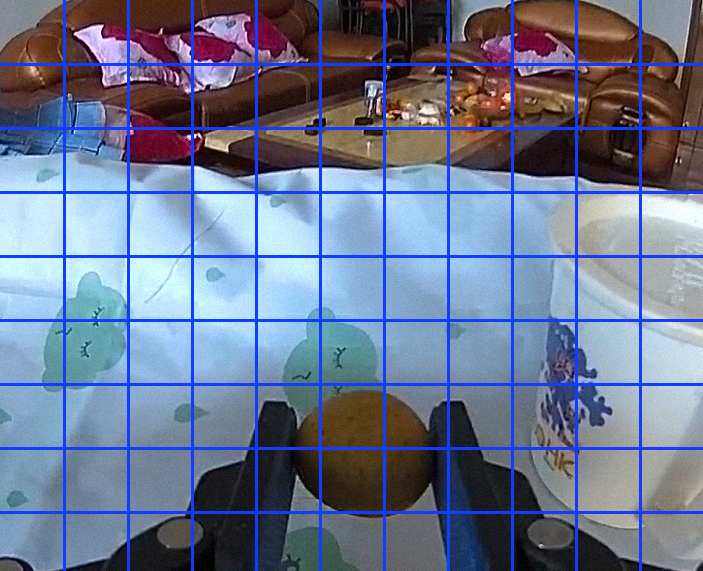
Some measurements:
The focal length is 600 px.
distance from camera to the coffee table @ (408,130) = 169.9 cm
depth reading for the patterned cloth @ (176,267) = 27.9 cm
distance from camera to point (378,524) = 19.1 cm
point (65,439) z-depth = 21.5 cm
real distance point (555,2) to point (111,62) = 266.5 cm
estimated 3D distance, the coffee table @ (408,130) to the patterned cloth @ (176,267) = 150.9 cm
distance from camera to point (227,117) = 227.1 cm
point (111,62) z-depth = 212.2 cm
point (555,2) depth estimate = 327.3 cm
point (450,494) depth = 9.5 cm
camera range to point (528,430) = 23.3 cm
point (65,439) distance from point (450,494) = 18.0 cm
